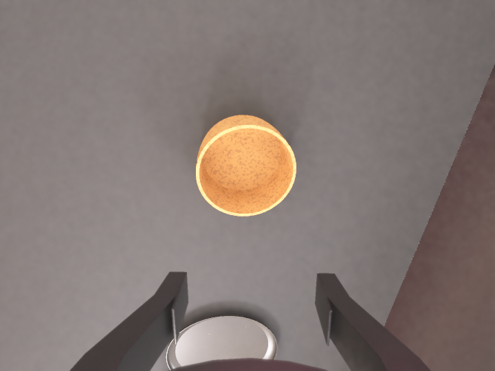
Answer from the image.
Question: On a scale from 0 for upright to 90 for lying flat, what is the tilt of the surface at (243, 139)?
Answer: 90°

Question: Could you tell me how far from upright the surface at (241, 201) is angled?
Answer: 4°

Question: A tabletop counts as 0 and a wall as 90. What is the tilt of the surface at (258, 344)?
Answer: 0°

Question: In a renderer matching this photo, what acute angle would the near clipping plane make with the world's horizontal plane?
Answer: 29°

